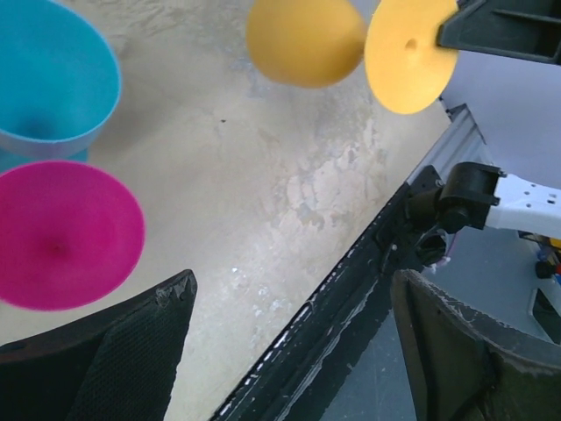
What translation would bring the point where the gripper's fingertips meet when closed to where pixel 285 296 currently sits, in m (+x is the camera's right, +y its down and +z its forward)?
(-0.001, 0.080, 0.321)

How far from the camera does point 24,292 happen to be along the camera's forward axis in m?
0.223

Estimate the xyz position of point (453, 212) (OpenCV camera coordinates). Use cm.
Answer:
(23.3, 0.3, 48.4)

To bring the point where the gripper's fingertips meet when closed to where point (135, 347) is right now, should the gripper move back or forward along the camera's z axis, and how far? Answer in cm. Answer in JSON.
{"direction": "back", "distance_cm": 4.4}

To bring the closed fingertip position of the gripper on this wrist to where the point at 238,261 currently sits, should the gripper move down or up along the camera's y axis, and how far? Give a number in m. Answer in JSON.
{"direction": "down", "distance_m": 0.033}

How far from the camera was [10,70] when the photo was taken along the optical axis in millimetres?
266

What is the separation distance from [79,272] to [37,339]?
229 millimetres

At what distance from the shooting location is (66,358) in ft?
0.253

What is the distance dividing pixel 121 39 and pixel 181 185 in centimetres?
16.3

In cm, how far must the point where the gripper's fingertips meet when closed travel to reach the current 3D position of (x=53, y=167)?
16.2

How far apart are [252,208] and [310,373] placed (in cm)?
21.6

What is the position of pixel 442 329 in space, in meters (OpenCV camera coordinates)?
(0.046, 0.033, 0.101)

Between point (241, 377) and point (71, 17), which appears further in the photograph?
point (241, 377)

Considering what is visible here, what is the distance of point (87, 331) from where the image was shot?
9.2 cm

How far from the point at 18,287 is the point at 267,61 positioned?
220mm

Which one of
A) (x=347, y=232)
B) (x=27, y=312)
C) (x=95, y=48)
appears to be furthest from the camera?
(x=347, y=232)

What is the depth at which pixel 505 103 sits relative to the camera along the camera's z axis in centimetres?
67.4

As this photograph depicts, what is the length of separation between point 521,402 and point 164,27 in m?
0.481

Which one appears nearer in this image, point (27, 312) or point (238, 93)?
point (27, 312)

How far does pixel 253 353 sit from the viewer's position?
0.438m

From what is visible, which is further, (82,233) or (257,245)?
(257,245)

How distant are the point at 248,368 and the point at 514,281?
604mm

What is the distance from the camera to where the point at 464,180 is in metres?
0.488

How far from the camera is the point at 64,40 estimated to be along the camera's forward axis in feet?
0.839

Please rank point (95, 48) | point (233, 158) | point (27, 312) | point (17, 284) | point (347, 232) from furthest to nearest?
point (347, 232) → point (233, 158) → point (27, 312) → point (95, 48) → point (17, 284)

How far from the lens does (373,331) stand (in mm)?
522

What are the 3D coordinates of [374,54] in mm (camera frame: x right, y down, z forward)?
(52, -85, 202)
